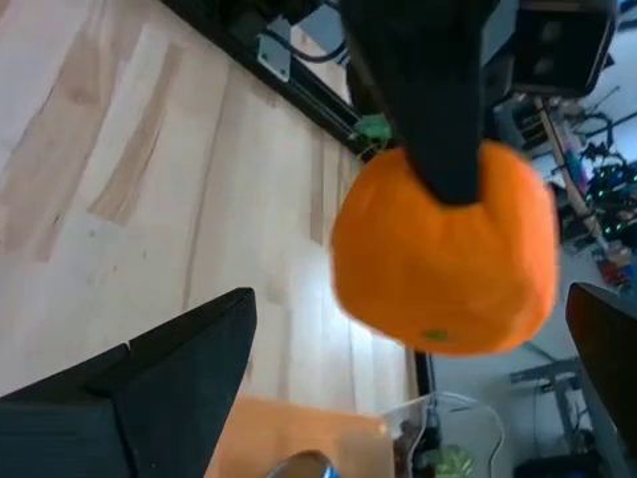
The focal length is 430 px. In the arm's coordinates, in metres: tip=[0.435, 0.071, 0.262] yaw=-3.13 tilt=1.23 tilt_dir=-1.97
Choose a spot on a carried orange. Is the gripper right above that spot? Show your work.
Carried orange: at (443, 252)
Spot straight below the gripper: (47, 462)
Offset right in the picture ≈ -0.002 m
Offset up in the picture ≈ 0.012 m
Picture right, in the arm's axes = (cos(yaw), sin(yaw)) = (cos(-3.13), sin(-3.13)) = (-1.000, -0.012)
Picture up, in the arm's axes = (-sin(yaw), cos(yaw)) = (0.012, -1.000)
Move = offset right · picture right + offset up · picture up = -0.002 · (-1.000, -0.012) + 0.012 · (0.012, -1.000) = (0.002, -0.012) m
New position = tip + move = (0.435, 0.071) + (0.002, -0.012) = (0.437, 0.059) m
Length of the move = √(0.002² + (-0.012)²) = 0.012 m
Lined up (within 0.02 m)? 0.012 < 0.02, so yes
